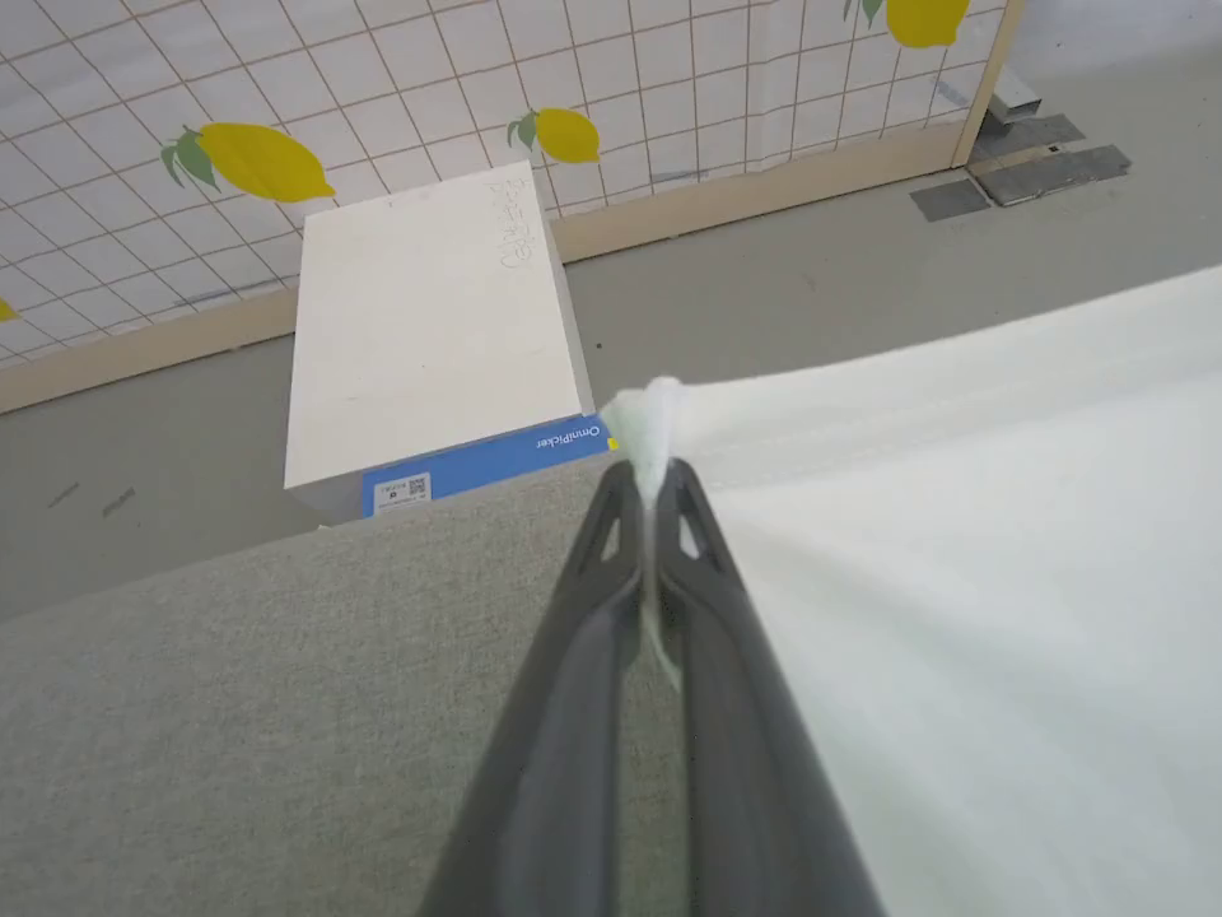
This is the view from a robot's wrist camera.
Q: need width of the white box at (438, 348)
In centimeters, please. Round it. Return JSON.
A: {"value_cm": 22}
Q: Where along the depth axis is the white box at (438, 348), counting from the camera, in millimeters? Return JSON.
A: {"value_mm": 480}
